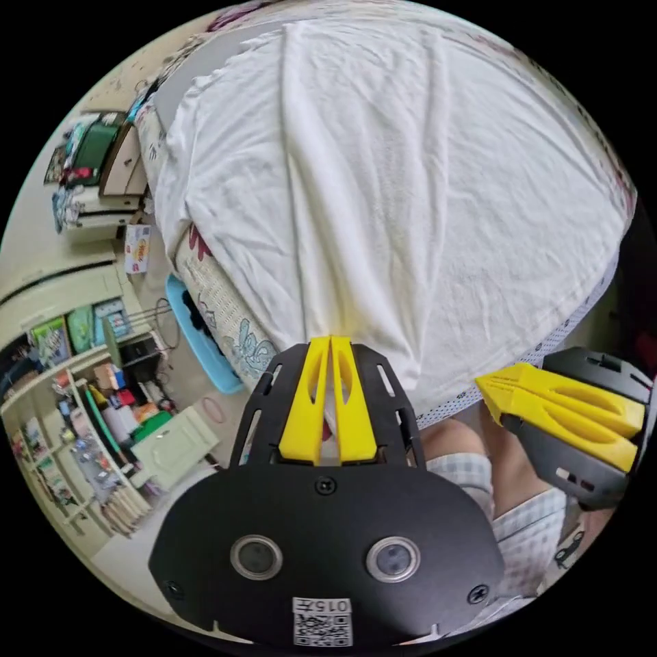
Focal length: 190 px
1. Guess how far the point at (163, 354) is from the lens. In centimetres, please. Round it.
128
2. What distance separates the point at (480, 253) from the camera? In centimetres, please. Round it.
12
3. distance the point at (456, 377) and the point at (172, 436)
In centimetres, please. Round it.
185
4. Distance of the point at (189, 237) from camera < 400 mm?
Yes
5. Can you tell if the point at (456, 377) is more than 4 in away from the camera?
Yes
